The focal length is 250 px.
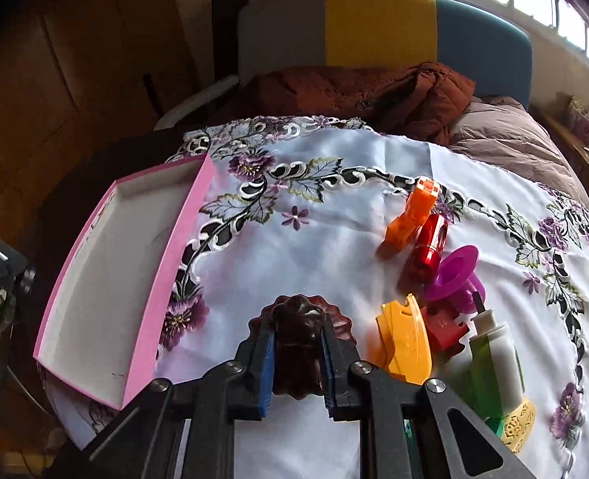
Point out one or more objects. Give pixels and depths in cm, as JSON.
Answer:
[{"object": "embroidered tablecloth", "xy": [317, 232], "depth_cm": 22.9}, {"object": "orange block", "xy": [413, 216], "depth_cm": 19.8}, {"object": "magenta funnel-shaped toy", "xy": [453, 272], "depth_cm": 16.3}, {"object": "red cylinder", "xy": [427, 246], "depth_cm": 18.6}, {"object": "white-and-green bottle", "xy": [493, 359], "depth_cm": 10.0}]

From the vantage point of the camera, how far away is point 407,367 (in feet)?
0.409

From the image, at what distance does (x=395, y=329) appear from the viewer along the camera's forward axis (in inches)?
5.67

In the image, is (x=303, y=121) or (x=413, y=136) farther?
(x=413, y=136)

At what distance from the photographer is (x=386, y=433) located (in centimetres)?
4.4

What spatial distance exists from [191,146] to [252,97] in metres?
0.421

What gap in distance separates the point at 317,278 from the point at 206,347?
10.5 centimetres

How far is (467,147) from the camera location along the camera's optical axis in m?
0.394

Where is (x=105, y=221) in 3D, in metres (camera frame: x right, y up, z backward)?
(-0.291, 0.033, -0.294)

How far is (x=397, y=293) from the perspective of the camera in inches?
7.24

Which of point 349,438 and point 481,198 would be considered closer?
point 349,438

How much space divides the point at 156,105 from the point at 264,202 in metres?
1.213

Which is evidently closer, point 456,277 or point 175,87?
point 456,277

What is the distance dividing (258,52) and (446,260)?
99.2 cm

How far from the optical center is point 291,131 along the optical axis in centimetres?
36.3

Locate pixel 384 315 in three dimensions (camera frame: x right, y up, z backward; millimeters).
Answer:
(62, -51, -154)

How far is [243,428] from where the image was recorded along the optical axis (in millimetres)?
128

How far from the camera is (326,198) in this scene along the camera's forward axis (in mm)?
254
